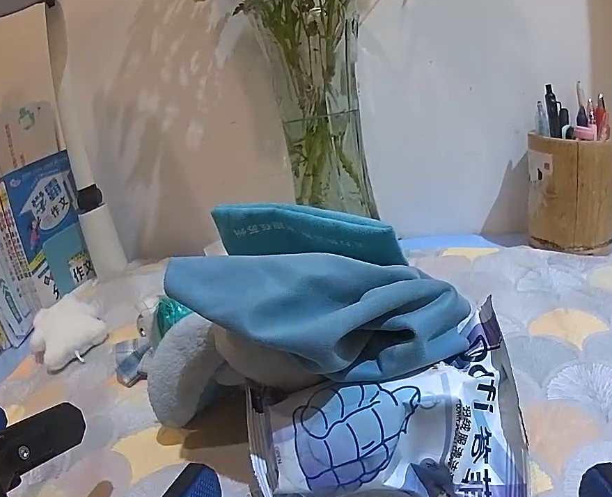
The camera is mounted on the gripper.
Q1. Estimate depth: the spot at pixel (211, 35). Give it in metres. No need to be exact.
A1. 0.45 metres.

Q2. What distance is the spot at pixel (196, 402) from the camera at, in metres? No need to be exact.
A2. 0.22 metres.

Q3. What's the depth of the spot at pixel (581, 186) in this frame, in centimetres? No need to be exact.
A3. 33 centimetres.

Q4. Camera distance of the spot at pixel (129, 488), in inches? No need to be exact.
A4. 8 inches.

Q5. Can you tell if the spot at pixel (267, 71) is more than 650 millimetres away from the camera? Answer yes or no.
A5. No.

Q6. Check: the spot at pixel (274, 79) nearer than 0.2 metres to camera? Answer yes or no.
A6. No.

